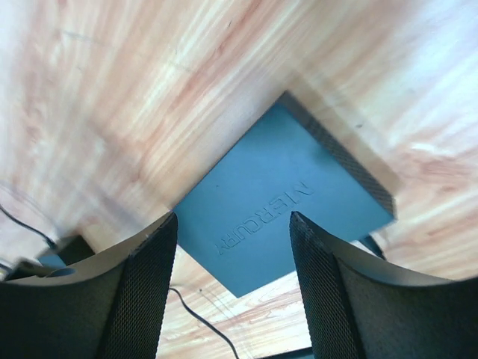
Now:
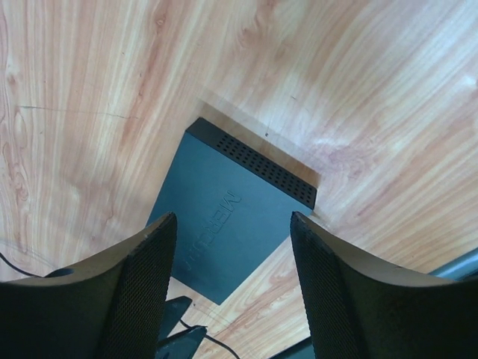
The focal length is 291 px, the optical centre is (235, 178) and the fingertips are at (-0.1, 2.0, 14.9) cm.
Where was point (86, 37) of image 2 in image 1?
out of view
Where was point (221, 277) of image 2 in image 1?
[251, 269]
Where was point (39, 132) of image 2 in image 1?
[78, 68]
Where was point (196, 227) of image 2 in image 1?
[245, 212]
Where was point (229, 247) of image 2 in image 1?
[275, 241]
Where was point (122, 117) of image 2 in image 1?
[188, 71]
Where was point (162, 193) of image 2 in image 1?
[218, 165]
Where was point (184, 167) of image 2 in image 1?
[257, 140]
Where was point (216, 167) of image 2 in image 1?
[297, 150]
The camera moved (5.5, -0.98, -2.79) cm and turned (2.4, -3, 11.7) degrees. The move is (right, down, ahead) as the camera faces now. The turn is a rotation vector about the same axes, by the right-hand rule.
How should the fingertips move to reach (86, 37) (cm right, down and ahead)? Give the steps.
Match in image 1: out of view, so can't triangulate
Depth ≈ 20.1 cm
Right of the camera ≈ -10.5 cm
Down from the camera ≈ -9.9 cm
From the fingertips = (right, down, depth) − fingertips = (-10.5, -9.9, 20.1) − (-0.1, 2.0, 14.9) = (-10.4, -11.9, 5.2) cm
Between the fingers? no
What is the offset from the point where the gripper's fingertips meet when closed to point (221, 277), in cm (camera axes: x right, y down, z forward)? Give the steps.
Match in image 1: (251, 269)
Lens distortion: small
Corrected for the turn = (251, 269) rotated by (-2.4, 3, -11.7) degrees = (286, 276)
Disparity in x = 286 − 221 = 65 px
Pixels from centre = 286 − 235 = 51 px
Depth = (focal length × move right − pixels from centre × move ahead) / disparity = (291 × 5.5 − 51 × (-2.79)) / 65 = (1600.5 − (-142.29)) / 65 = 1742.79 / 65 = 26.8 cm
Right of the camera = (x − centre x) × depth / focal length = (221 − 235) × 26.8 / 291 = -1.3 cm
Down from the camera = (y − centre y) × depth / focal length = (277 − 178) × 26.8 / 291 = 9.1 cm
From the fingertips = (right, down, depth) − fingertips = (-1.3, 9.1, 26.8) − (-0.1, 2.0, 14.9) = (-1.2, 7.1, 11.9) cm
Between the fingers? no
